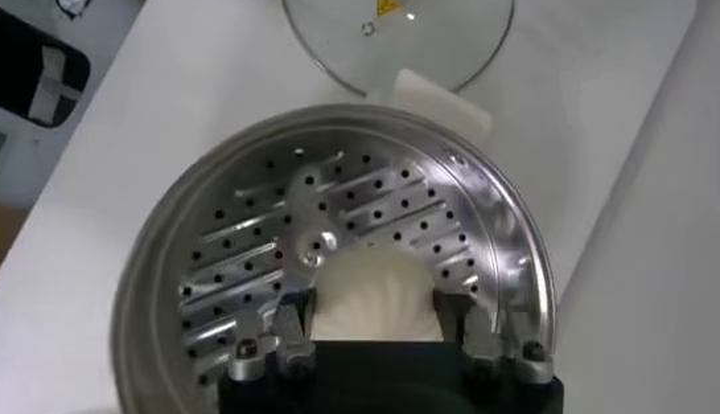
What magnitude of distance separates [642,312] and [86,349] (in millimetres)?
601

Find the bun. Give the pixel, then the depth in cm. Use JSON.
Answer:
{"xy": [373, 299], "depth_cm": 22.7}

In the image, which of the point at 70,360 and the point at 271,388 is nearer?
the point at 271,388

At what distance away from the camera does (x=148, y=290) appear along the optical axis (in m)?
0.30

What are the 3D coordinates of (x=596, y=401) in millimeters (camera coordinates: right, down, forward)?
(260, 213, 479)

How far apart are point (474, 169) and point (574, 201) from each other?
1.055 feet

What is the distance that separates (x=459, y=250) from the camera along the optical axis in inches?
14.71

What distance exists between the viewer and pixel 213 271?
0.33 meters

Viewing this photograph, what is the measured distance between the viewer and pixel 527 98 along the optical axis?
0.54 metres

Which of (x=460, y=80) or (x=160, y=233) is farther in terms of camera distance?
(x=460, y=80)

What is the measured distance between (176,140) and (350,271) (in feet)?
1.04

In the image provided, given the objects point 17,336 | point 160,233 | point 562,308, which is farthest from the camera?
point 562,308

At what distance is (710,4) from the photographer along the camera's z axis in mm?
588

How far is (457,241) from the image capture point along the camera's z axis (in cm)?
37.3

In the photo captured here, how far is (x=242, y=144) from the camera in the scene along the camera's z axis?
270mm

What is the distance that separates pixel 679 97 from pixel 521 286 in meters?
0.43

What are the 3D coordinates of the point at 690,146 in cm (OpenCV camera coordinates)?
(39.7, -7.3, 51.8)

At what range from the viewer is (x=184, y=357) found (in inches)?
13.03
